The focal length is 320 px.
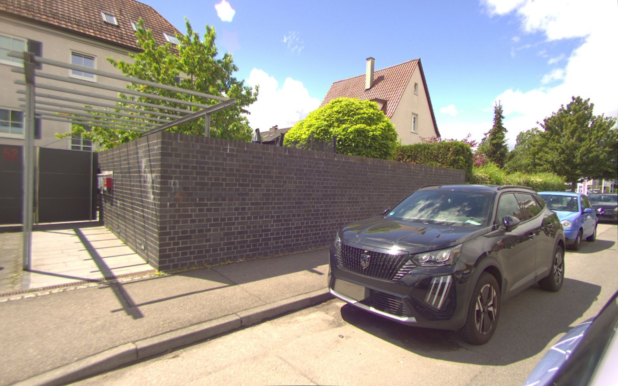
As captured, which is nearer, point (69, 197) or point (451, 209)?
point (451, 209)

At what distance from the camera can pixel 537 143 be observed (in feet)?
94.8

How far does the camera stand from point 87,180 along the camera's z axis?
882 cm

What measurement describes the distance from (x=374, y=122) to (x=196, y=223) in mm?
6433

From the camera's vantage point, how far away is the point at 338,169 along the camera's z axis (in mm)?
7023

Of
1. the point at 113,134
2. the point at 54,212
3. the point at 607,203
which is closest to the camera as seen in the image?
the point at 54,212

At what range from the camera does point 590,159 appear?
82.3 feet

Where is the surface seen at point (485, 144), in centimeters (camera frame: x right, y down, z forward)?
(1181, -282, 2088)

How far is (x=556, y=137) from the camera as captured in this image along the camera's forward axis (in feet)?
91.5

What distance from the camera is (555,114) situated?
28.0 metres

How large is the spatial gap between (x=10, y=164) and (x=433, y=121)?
2612 cm

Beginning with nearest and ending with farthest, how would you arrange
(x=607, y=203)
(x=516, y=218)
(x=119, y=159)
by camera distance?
(x=516, y=218), (x=119, y=159), (x=607, y=203)

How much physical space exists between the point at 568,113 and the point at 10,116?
1496 inches

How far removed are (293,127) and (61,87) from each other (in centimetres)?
660

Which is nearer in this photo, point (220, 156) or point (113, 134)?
point (220, 156)

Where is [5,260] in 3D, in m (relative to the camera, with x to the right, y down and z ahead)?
(-4.55, 1.04, 4.85)

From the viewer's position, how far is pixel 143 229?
5.36 m

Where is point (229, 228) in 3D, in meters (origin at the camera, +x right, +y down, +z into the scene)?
(-1.25, 0.63, 5.33)

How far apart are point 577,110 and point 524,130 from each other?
61.7 metres

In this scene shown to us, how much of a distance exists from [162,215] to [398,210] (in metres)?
3.45

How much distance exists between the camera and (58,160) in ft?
27.2

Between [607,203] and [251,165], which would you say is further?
[607,203]

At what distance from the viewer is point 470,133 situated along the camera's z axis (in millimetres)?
16068
